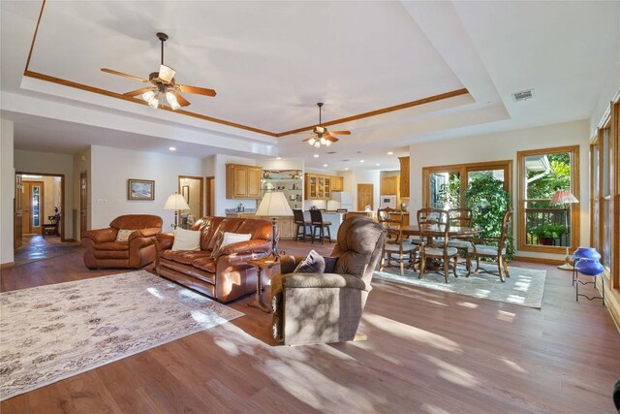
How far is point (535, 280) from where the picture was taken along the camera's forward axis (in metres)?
4.21

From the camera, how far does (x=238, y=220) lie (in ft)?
14.1

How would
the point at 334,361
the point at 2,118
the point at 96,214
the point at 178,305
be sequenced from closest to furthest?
the point at 334,361, the point at 178,305, the point at 2,118, the point at 96,214

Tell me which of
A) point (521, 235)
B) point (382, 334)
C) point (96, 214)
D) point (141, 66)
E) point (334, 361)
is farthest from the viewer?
point (96, 214)

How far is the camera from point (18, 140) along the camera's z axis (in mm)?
6617

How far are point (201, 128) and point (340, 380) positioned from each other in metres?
6.08

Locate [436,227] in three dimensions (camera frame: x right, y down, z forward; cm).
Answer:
(213, 34, 484)

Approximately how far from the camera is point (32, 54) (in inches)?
144

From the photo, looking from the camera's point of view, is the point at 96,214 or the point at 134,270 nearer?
the point at 134,270

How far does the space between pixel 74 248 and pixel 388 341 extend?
8.19 metres

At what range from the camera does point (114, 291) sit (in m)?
3.73

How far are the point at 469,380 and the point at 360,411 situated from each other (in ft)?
2.68

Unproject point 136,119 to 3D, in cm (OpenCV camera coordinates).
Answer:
(-349, -175, 576)

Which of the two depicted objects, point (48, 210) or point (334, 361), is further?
point (48, 210)

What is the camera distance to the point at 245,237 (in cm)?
379

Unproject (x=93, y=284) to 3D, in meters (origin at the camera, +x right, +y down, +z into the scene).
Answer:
(-3.04, 1.09, 4.04)

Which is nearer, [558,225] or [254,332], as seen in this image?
[254,332]

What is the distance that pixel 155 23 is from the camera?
9.94ft

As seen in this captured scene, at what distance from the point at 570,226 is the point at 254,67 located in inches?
246

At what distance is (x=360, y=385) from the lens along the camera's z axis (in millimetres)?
1864

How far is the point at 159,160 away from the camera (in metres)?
8.44

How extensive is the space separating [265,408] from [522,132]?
6.63 metres

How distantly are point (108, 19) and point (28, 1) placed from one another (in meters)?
0.65
